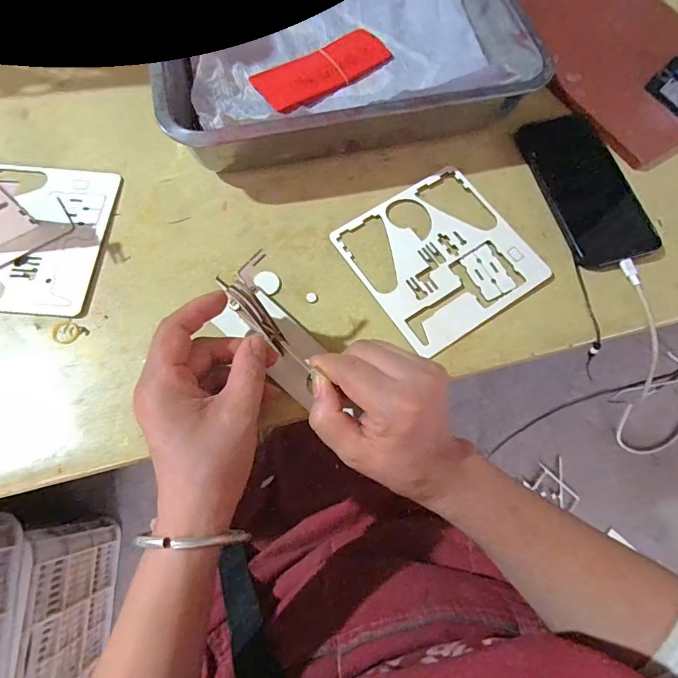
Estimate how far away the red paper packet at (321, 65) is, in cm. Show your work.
Endpoints: (262, 98), (384, 44)
True size: about 13.7 cm
Size in the image = sqrt((384 - 262)^2 + (98 - 44)^2) = 133 px
Focal length: about 420 px
Depth = focal length * true size / size in the image = 420 * 13.7 / 133 = 43.3 cm
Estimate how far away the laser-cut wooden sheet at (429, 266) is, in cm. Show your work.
Endpoints: (393, 195), (488, 321)
True size: about 14.0 cm
Size in the image = sqrt((488 - 393)^2 + (321 - 195)^2) = 158 px
Depth = focal length * true size / size in the image = 420 * 14.0 / 158 = 37.2 cm
